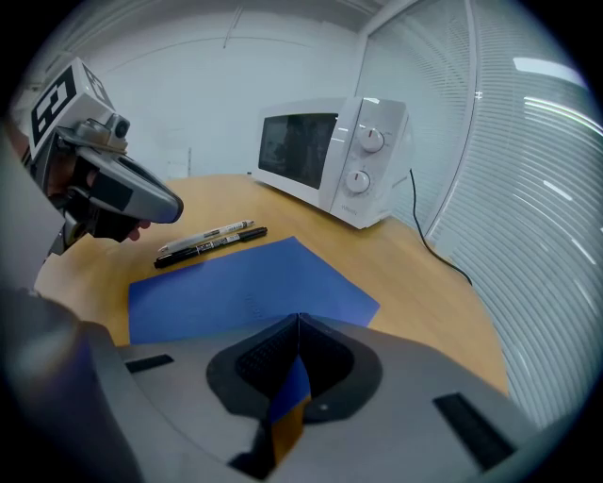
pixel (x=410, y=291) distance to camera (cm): 17
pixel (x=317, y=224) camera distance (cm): 28
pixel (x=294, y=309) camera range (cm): 12
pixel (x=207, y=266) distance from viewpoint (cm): 14
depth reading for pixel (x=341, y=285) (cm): 16
